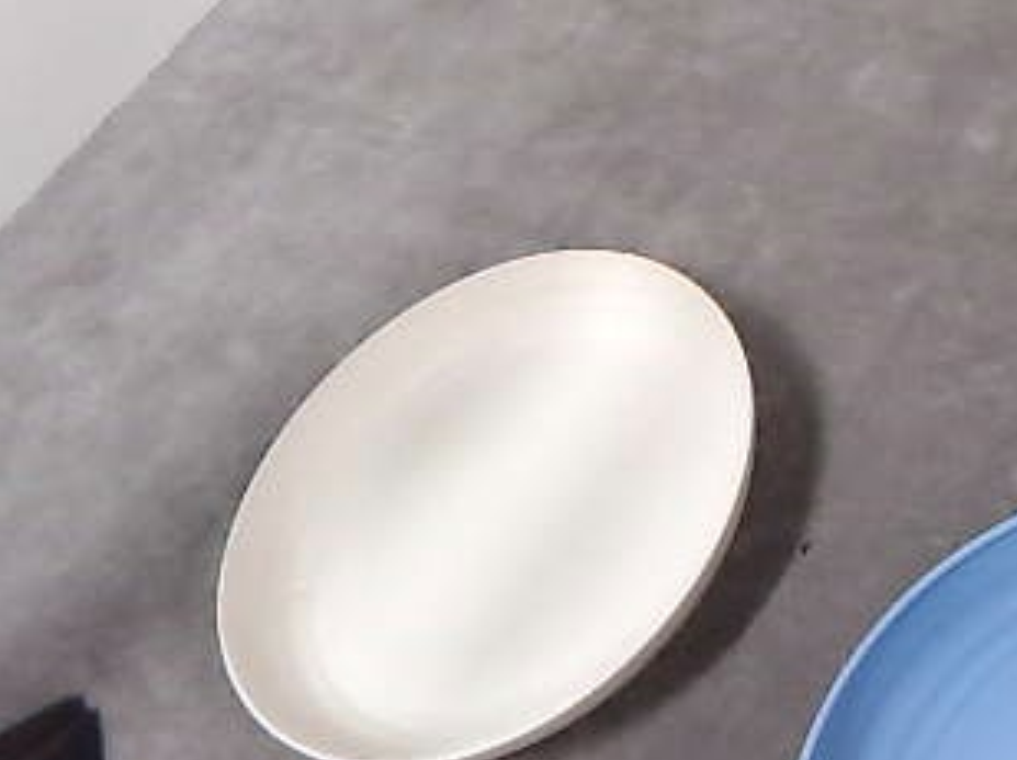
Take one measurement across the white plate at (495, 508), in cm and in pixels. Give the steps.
Actual span ~ 19.2 cm
Edges: (271, 732), (706, 296)
Span in pixels = sqrt((706 - 271)**2 + (732 - 296)**2) = 616 px
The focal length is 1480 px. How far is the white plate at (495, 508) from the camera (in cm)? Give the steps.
Distance from the camera = focal length * actual span / span in pixels = 1480 * 19.2 / 616 = 46.1 cm
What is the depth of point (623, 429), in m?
0.48
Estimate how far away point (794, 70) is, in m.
0.57
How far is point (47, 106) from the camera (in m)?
1.38
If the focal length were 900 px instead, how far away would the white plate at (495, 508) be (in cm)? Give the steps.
Distance from the camera = focal length * actual span / span in pixels = 900 * 19.2 / 616 = 28.1 cm
